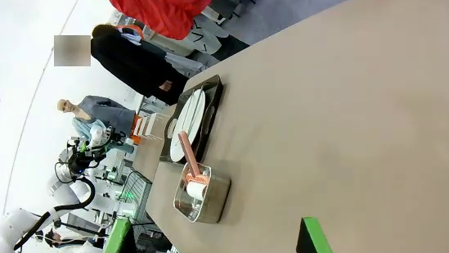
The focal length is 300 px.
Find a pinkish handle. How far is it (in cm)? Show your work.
Location: (183, 137)
Edges: (181, 131), (196, 175)
Apparent size = sqrt((196 - 181)^2 + (175 - 131)^2) = 46 px
True size ≈ 10.6 cm
Distance = focal length * true size / apparent size = 300 * 10.6 / 46 = 69.1 cm
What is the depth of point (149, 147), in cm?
251.2
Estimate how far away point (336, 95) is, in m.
0.429
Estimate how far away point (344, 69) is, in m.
0.425
